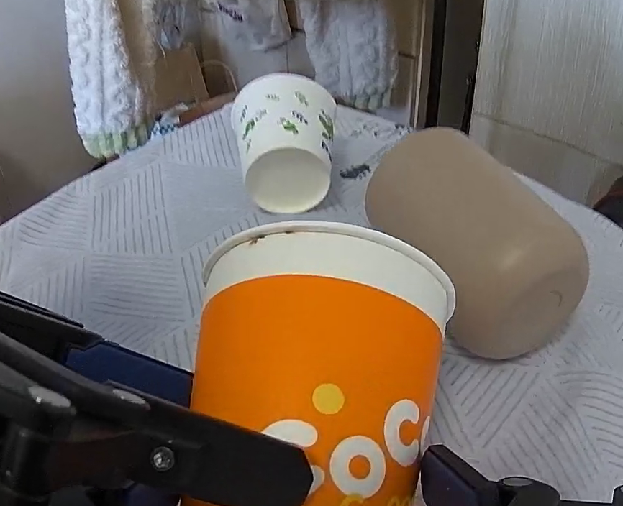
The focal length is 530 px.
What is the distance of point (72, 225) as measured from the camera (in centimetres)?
34.1

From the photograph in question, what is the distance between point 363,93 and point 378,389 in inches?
38.83

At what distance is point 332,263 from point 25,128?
144.6 cm

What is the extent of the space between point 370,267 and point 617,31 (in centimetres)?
80.5

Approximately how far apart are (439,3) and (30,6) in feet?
3.509

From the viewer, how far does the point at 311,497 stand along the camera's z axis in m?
0.105

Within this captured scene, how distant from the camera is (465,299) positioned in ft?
0.746

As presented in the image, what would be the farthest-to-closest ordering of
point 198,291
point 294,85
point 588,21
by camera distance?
point 588,21 → point 294,85 → point 198,291

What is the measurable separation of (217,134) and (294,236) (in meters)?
0.312

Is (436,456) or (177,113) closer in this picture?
(436,456)

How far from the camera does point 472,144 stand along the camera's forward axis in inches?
10.57

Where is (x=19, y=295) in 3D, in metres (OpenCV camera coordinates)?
(-0.175, 0.021, 0.288)

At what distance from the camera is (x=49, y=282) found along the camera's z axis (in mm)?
296

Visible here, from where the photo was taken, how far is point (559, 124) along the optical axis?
2.724ft

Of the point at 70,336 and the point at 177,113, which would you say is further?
the point at 177,113

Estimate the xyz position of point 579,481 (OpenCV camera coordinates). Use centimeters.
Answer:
(11.6, 9.3, 19.3)

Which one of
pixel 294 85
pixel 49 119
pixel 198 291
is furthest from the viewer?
pixel 49 119

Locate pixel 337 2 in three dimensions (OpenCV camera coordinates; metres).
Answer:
(0.050, -0.471, 0.925)

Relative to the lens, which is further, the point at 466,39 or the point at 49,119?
the point at 49,119

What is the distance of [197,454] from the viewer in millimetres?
95

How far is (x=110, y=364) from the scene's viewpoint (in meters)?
0.181

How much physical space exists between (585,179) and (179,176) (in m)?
0.740

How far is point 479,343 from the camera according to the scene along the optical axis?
0.229 m
